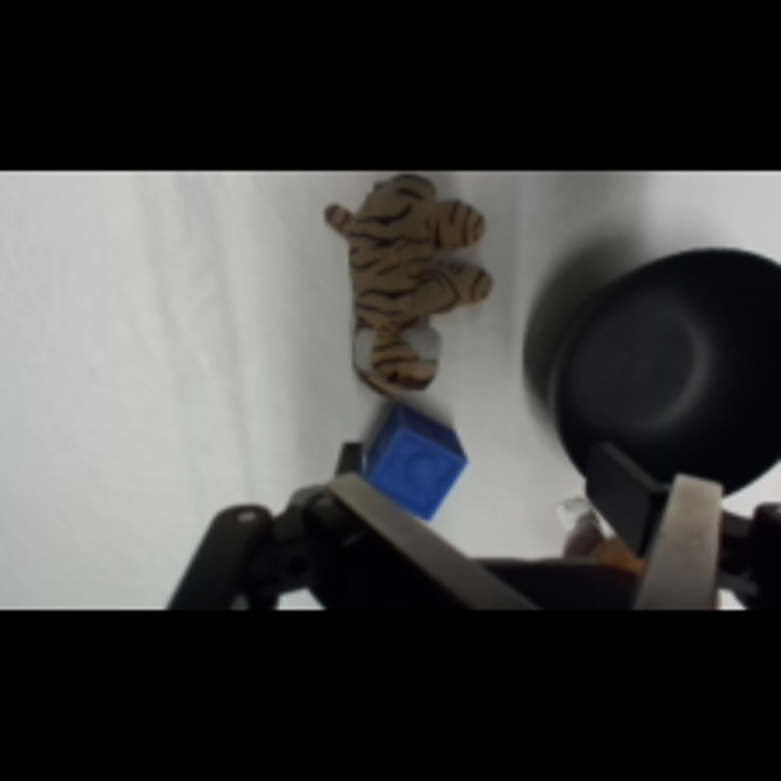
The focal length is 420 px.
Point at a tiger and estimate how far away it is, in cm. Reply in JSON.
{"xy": [406, 280], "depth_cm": 24.7}
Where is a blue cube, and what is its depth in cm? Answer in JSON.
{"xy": [416, 461], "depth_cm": 28.8}
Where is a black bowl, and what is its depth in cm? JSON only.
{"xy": [681, 374], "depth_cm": 32.7}
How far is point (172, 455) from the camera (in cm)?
33.8
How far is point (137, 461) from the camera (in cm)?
33.9
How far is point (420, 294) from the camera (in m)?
0.247
